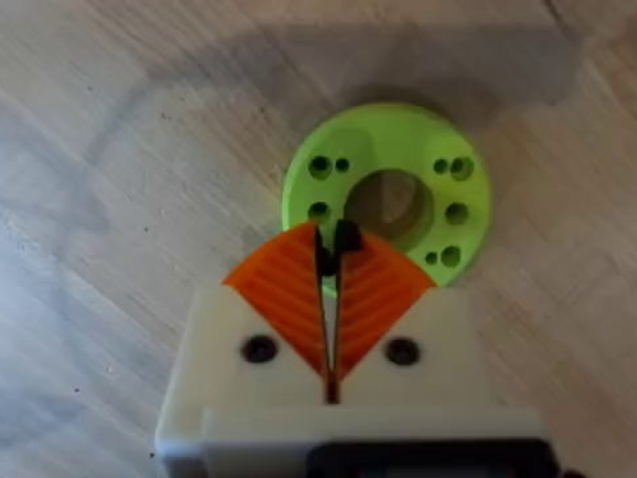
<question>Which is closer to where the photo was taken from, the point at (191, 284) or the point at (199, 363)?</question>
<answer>The point at (199, 363).</answer>
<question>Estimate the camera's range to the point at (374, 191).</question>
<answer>About 21.7 centimetres.</answer>
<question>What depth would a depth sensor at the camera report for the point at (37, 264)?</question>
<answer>About 21.9 centimetres.</answer>
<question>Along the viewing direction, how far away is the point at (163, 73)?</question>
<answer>About 20.1 centimetres.</answer>
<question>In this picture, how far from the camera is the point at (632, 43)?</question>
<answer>About 21.2 centimetres.</answer>
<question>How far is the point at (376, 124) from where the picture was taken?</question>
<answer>About 19.4 centimetres.</answer>
